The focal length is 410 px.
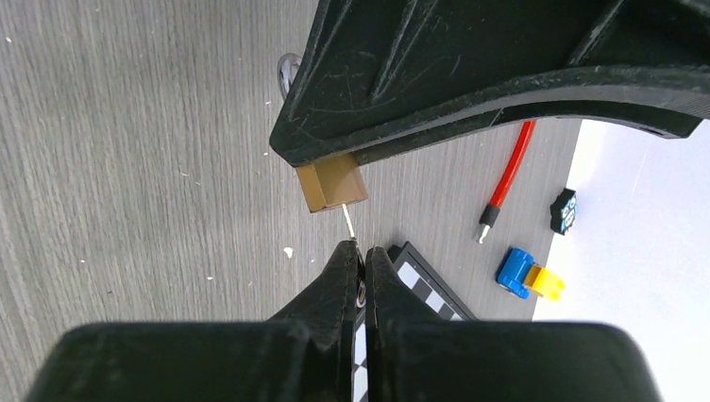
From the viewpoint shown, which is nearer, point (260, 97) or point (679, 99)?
point (679, 99)

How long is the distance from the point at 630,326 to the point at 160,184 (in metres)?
0.71

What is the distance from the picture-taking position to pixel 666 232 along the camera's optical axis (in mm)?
571

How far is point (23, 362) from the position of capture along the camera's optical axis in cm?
23.0

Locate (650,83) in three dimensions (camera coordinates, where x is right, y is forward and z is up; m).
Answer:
(0.056, 0.074, 0.022)

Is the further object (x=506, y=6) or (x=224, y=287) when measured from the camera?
(x=224, y=287)

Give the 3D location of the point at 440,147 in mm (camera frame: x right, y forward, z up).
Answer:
(86, 409, 53)

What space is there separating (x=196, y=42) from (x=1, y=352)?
7.80 inches

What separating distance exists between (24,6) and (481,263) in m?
0.50

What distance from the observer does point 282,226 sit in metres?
0.32

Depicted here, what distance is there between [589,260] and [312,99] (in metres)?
0.69

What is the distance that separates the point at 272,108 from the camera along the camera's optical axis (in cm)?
28.0

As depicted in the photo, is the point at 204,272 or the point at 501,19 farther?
the point at 204,272

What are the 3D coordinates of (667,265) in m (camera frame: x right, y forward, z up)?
(0.459, 0.574, -0.095)

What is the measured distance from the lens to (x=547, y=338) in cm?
3.3

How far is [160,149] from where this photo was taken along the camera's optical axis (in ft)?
0.79

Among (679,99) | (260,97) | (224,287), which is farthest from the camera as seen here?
(224,287)

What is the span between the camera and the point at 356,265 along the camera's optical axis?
11.9cm

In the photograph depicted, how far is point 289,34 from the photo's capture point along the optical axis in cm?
27.1

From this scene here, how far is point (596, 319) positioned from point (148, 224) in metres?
0.70

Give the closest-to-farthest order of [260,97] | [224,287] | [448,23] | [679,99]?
1. [679,99]
2. [448,23]
3. [260,97]
4. [224,287]

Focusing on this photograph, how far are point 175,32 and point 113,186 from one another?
9.2 cm

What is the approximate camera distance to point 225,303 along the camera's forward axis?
0.992ft
